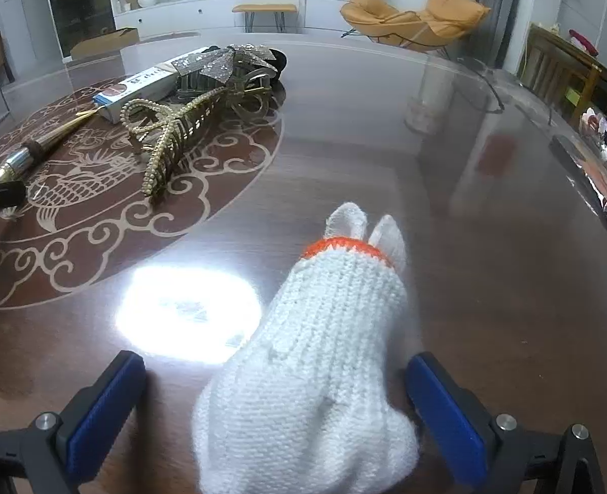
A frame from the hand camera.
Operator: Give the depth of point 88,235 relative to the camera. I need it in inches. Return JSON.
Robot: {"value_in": 5.8}
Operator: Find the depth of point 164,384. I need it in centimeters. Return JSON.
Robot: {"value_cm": 10.4}
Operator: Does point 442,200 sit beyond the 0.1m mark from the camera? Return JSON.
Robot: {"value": true}
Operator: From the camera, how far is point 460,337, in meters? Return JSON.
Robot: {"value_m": 0.126}
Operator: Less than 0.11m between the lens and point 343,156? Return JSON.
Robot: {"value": false}
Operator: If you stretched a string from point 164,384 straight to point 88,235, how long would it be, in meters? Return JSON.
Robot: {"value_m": 0.101}
